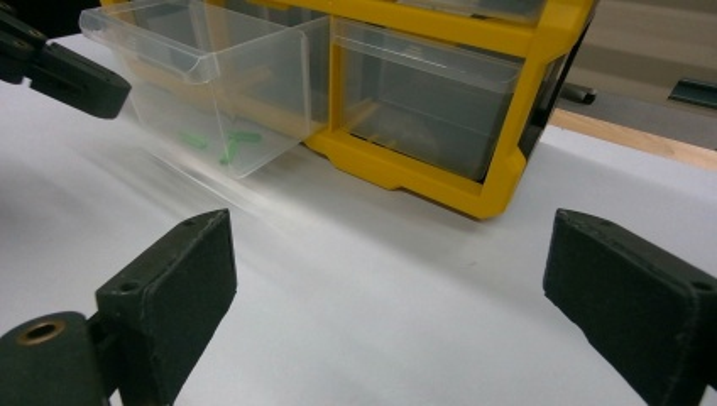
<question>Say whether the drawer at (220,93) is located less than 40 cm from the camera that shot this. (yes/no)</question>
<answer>yes</answer>
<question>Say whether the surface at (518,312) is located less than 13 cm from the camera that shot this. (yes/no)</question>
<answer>no</answer>
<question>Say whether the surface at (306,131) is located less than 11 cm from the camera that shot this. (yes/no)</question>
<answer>no</answer>
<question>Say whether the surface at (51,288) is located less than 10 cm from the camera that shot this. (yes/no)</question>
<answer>no</answer>
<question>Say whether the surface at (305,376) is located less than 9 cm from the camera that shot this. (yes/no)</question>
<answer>no</answer>
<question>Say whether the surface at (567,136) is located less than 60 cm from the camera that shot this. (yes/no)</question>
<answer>yes</answer>
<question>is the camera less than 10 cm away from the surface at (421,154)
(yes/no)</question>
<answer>no</answer>
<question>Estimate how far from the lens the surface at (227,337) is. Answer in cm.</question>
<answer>17.5 cm</answer>
